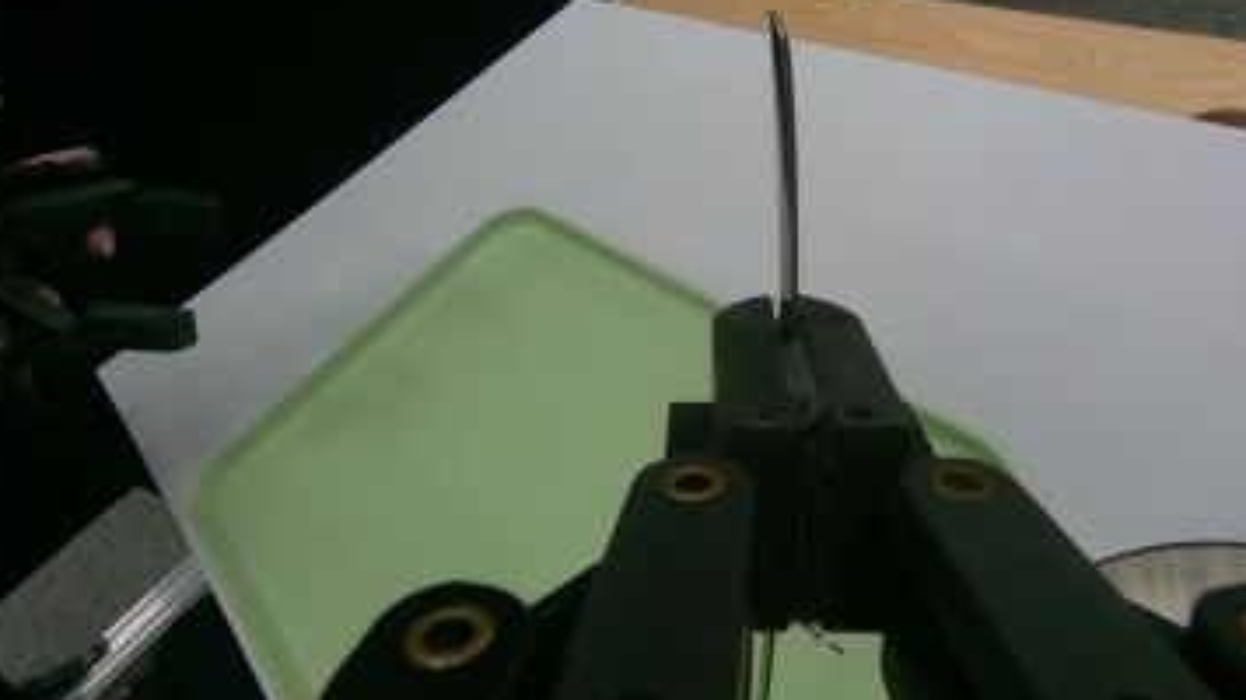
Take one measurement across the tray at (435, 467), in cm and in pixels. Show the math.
Real size ≈ 27.1 cm
Edge pixels: (250, 646), (667, 278)
Size in pixels = √((667 − 250)² + (646 − 278)²) = 556 px
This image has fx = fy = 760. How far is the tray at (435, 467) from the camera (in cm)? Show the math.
Distance = focal length × real size / size in pixels = 760 × 27.1 / 556 = 37.0 cm
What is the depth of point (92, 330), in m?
0.34
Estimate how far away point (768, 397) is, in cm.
8.6
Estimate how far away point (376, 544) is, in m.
0.38
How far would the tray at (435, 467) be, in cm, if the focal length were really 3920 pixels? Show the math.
Distance = focal length × real size / size in pixels = 3920 × 27.1 / 556 = 191.1 cm
